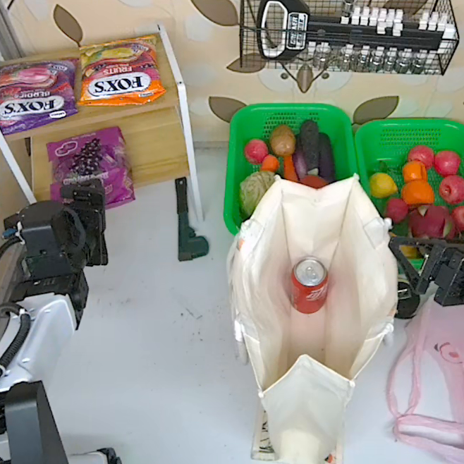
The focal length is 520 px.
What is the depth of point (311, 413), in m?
0.716
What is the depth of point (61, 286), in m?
0.631
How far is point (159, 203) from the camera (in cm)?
110.6
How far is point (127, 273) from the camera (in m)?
1.352
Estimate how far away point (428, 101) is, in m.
1.172
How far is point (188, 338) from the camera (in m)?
0.932
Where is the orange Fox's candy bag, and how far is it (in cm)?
(124, 72), 82.7 cm
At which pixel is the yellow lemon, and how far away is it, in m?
(382, 185), 1.094 m
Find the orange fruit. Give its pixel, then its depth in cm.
(417, 190), 107.4 cm
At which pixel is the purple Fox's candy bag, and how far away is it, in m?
(32, 93), 0.810 m
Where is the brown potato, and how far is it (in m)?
(283, 141), 1.137 m
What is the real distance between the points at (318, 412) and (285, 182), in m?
0.328
